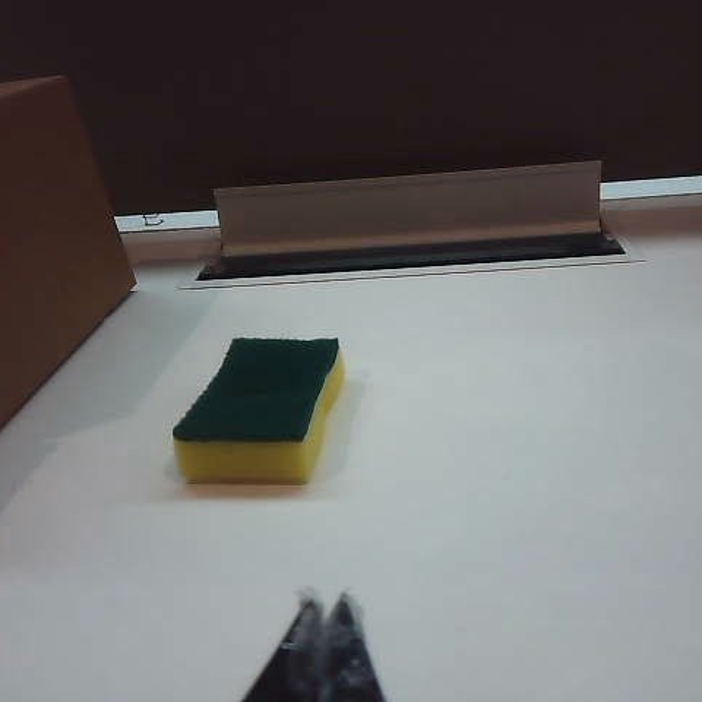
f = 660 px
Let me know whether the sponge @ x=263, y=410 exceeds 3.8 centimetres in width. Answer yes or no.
Yes
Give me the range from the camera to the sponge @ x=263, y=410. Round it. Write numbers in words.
Thirty-six centimetres
